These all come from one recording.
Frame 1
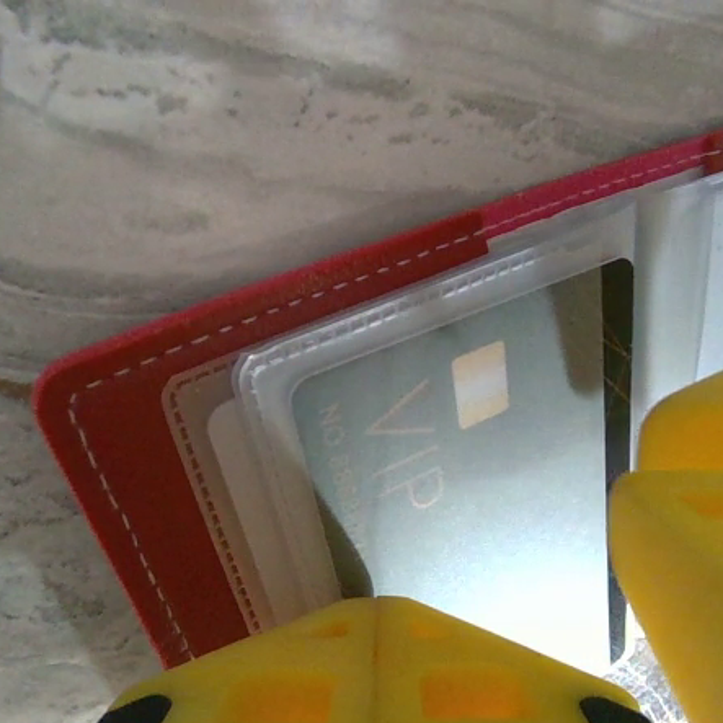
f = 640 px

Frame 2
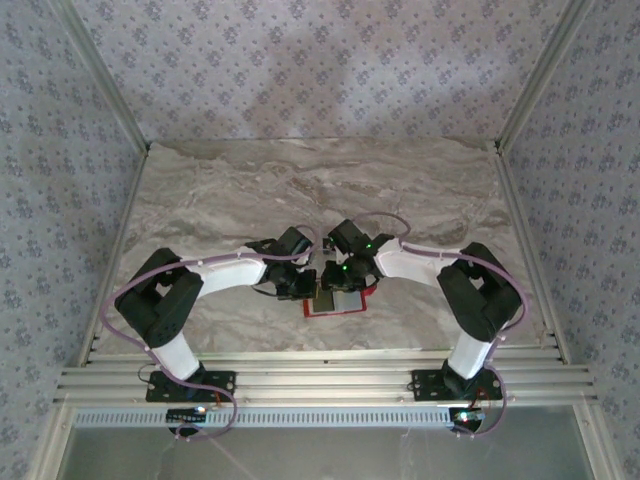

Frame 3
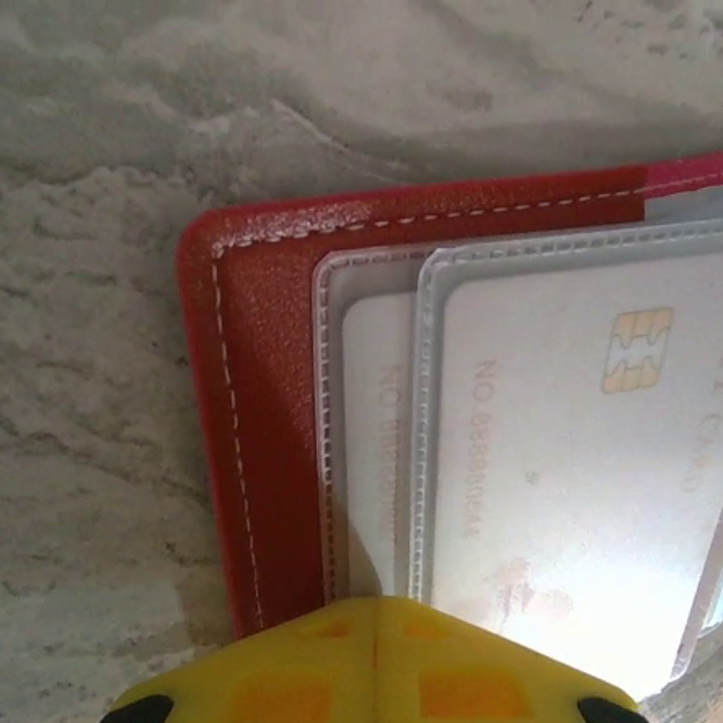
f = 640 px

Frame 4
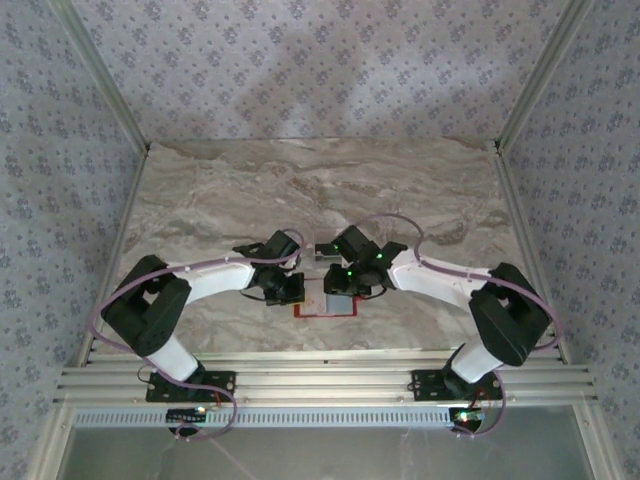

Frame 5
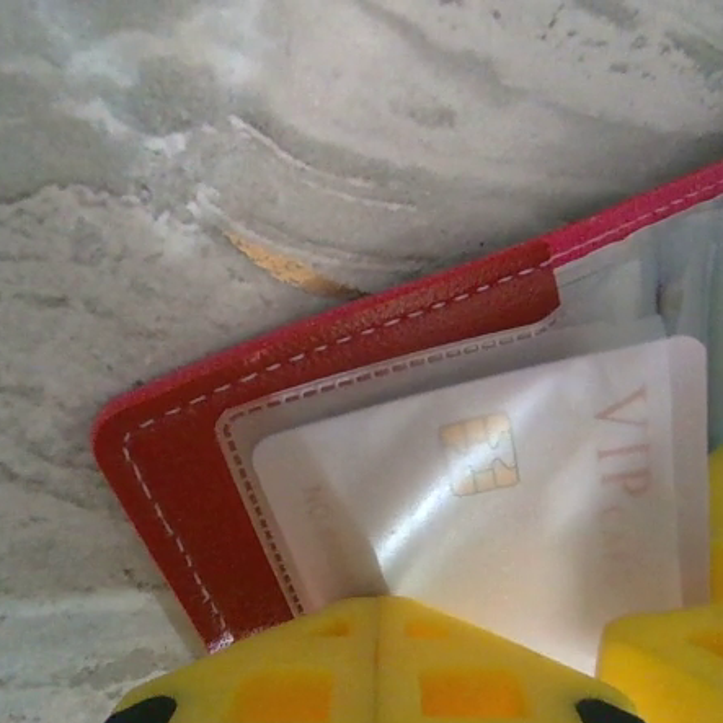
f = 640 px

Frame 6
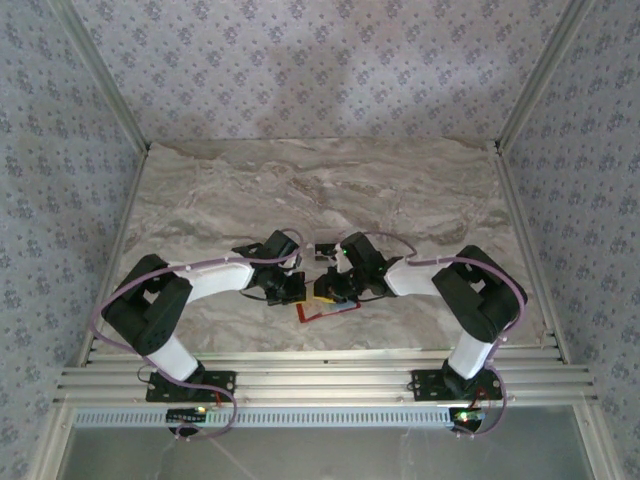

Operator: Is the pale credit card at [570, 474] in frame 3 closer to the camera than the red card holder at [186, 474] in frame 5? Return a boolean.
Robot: False
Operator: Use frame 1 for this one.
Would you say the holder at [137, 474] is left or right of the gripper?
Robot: Left
